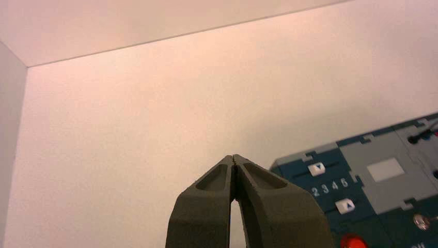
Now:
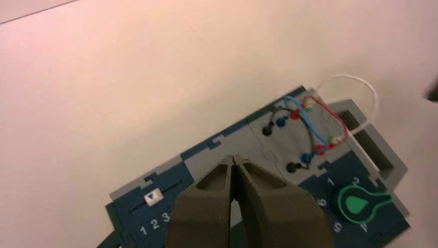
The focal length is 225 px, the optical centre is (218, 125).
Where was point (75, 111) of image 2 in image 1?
[116, 143]
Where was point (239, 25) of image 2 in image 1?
[273, 83]
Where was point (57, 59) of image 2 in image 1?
[108, 94]
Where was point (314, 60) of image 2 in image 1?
[342, 123]
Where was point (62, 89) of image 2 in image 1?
[108, 121]
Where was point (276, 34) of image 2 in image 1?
[306, 95]
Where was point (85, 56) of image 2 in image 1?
[133, 95]
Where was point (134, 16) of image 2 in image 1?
[180, 65]
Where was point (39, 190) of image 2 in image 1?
[69, 214]
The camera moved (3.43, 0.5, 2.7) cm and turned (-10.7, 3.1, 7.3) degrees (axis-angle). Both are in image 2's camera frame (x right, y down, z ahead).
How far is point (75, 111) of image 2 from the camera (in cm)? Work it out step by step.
In image 1: (116, 143)
Lens distortion: small
Corrected for the turn = (116, 143) rotated by (10.7, -3.1, -7.3) degrees = (102, 115)
Shift in x = 102 − 75 = 27 px
Pixels from centre = 102 − 218 = -116 px
Depth = (focal length × move right − pixels from centre × move ahead) ÷ shift = (225 × 3.43 − (-116) × 2.7) ÷ 27 = (771.75 − (-313.2)) ÷ 27 = 1084.95 ÷ 27 = 40.2 cm
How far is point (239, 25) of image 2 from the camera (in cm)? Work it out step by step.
In image 1: (273, 83)
Lens distortion: small
Corrected for the turn = (273, 83) rotated by (10.7, -3.1, -7.3) degrees = (254, 32)
Shift in x = 254 − 239 = 15 px
Pixels from centre = 254 − 218 = 36 px
Depth = (focal length × move right − pixels from centre × move ahead) ÷ shift = (225 × 3.43 − 36 × 2.7) ÷ 15 = (771.75 − 97.2) ÷ 15 = 674.55 ÷ 15 = 45.0 cm
